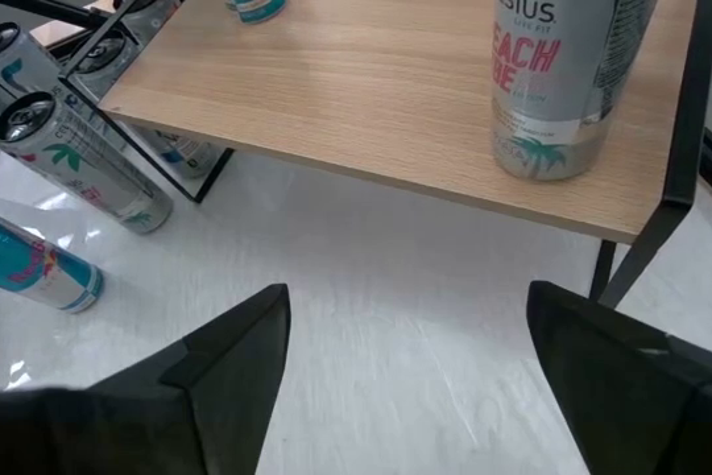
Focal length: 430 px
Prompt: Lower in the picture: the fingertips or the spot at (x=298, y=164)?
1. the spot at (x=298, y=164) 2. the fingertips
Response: 2.

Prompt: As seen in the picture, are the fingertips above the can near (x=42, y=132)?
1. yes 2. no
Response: 2.

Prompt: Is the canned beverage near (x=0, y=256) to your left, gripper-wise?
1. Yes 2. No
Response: 1.

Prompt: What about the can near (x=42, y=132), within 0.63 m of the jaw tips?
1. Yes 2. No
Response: 1.

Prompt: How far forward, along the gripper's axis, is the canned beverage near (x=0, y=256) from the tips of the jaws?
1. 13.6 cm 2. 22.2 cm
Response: 2.

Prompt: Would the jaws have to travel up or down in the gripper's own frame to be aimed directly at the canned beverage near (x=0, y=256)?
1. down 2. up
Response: 1.

